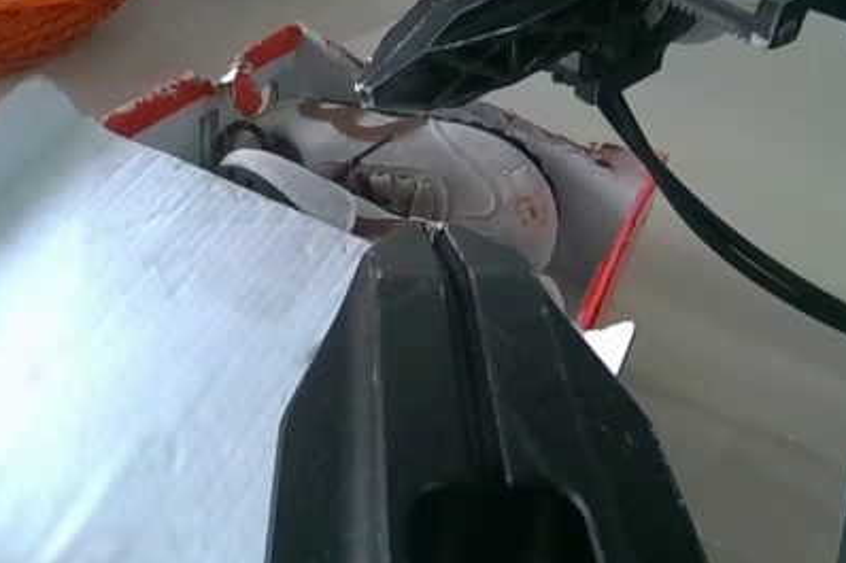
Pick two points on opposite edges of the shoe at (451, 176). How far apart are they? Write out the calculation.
Physical span ≈ 12.9 cm
Edges: (275, 106), (557, 219)
Apparent span = sqrt((557 - 275)^2 + (219 - 106)^2) = 304 px
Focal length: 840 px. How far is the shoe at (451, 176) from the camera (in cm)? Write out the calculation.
Distance = focal length * physical span / apparent span = 840 * 12.9 / 304 = 35.6 cm
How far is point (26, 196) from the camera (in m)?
0.284
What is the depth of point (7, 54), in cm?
46.3
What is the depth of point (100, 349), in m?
0.250
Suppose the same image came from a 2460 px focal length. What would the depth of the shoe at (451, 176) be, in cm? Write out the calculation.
Distance = focal length * physical span / apparent span = 2460 * 12.9 / 304 = 104.4 cm
